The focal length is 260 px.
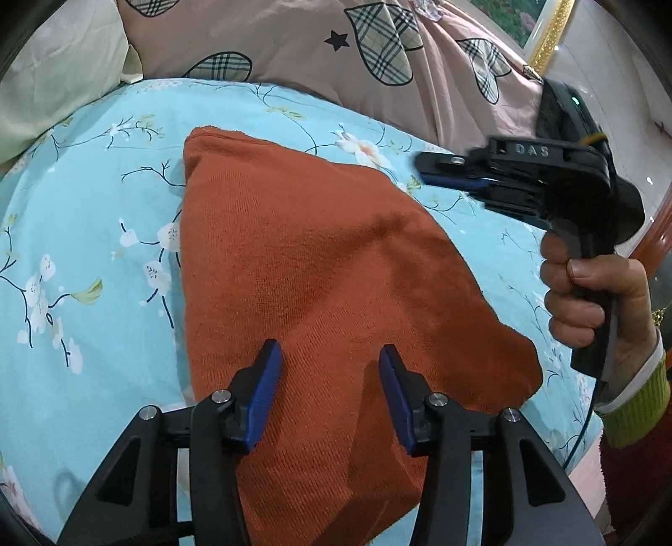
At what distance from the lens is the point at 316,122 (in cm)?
36.9

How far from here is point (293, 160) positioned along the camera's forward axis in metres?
0.225

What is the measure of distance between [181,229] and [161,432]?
0.119 m

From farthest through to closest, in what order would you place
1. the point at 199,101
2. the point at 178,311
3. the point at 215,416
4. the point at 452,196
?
the point at 452,196
the point at 199,101
the point at 178,311
the point at 215,416

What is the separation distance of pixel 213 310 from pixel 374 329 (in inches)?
3.35

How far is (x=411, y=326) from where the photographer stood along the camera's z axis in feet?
0.499

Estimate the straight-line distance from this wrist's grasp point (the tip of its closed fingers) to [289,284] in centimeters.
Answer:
4.0

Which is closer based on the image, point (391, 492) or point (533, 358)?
point (391, 492)

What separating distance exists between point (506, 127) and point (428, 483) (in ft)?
2.599

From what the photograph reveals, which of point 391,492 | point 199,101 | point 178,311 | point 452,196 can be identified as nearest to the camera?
point 391,492

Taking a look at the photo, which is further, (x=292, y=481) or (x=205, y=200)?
(x=205, y=200)

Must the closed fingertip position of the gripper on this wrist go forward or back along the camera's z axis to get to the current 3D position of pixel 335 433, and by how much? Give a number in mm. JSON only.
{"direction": "back", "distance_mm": 31}

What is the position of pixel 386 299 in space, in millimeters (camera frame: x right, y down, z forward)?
(34, 11, 157)

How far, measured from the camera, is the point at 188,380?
11.1cm

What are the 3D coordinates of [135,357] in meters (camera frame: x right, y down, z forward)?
(-0.103, 0.040, 0.103)

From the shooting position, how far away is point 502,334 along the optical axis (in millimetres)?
168

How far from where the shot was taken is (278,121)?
0.329 metres

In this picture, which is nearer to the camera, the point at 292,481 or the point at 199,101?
the point at 292,481

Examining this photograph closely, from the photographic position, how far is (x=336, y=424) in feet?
0.334

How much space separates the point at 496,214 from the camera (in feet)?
1.457

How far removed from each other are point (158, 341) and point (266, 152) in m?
0.183

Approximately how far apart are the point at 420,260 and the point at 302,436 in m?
0.147

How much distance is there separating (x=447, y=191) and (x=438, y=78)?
28.4cm

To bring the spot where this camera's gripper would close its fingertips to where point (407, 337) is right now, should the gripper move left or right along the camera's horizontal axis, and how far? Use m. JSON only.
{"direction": "right", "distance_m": 0.045}

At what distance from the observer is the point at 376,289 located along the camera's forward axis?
15.9 centimetres

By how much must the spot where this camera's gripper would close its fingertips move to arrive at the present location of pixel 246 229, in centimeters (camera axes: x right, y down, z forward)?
(-4.8, -6.4, 0.9)

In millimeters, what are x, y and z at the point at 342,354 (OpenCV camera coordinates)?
(6, 36, 124)
